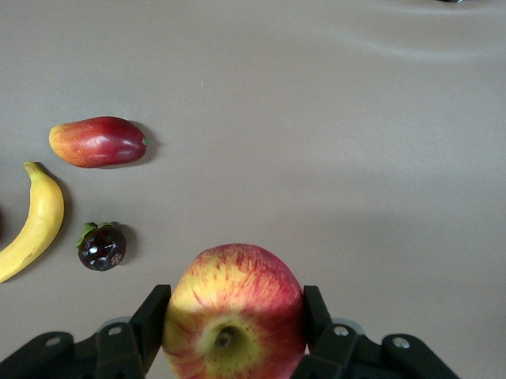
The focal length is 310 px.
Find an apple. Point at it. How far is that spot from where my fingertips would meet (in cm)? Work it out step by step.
Where the fingertips would meet: at (236, 308), depth: about 16.4 cm
Apple: at (234, 315), depth: about 12.1 cm
Forward = object depth - fingertip depth = 12.1 - 16.4 = -4.3 cm
Right of the fingertips: about 0.2 cm
Down from the fingertips: about -1.4 cm
Straight-line distance = sqrt(forward^2 + right^2 + down^2) = sqrt((-4.3)^2 + 0.2^2 + (-1.4)^2) = 4.5 cm
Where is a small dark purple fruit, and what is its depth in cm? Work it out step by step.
Location: (103, 244)
Edge pixels: (101, 223), (101, 270)
Size in pixels = 270 - 223 = 47 px
Real size: about 6.3 cm
Distance from the camera = focal length * real size / size in pixels = 310 * 6.3 / 47 = 41.6 cm
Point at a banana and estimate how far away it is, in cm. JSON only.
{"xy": [44, 219], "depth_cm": 40.8}
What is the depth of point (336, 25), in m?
0.430
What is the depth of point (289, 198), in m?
0.457
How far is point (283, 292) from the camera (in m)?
0.128
